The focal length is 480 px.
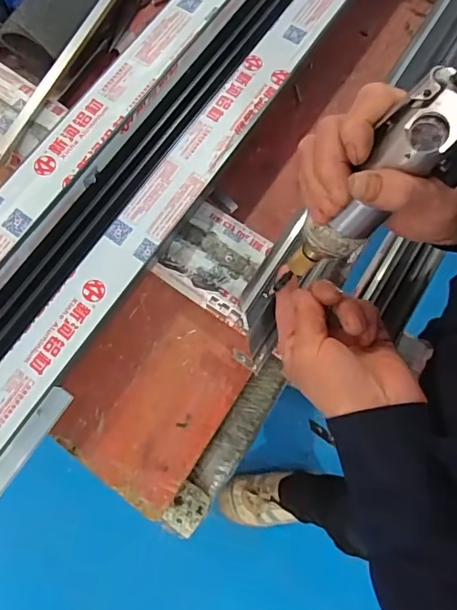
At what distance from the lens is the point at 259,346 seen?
0.457 metres

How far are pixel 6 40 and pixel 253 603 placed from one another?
1491 mm

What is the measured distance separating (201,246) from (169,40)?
20.1 centimetres

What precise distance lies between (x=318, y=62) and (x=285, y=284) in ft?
1.105

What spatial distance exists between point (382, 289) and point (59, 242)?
0.297m

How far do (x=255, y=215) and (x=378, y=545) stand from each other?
0.324 metres

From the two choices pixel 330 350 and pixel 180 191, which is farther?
pixel 180 191

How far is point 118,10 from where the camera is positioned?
559mm

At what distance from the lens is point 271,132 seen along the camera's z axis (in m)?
0.567

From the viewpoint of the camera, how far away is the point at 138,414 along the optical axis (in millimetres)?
492

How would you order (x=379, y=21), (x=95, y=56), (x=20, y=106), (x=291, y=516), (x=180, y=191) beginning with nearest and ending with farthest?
1. (x=180, y=191)
2. (x=20, y=106)
3. (x=95, y=56)
4. (x=379, y=21)
5. (x=291, y=516)

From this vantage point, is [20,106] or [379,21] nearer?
[20,106]

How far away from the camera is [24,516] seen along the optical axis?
1480mm

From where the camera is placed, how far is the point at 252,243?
1.589ft

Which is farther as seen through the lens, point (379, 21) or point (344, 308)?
point (379, 21)

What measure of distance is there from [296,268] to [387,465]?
151 mm

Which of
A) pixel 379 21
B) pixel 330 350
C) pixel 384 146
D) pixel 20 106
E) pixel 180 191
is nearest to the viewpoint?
pixel 384 146

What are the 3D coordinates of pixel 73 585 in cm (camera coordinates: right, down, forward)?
(-46.5, 79.9, 148.8)

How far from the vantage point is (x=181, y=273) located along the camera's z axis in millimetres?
477

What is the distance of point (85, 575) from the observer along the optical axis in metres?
1.489

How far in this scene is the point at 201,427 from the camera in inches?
19.57

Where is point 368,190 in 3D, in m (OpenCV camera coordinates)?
(0.080, -0.069, 0.288)

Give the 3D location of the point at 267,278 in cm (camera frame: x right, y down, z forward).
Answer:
(3.3, -2.8, 44.9)
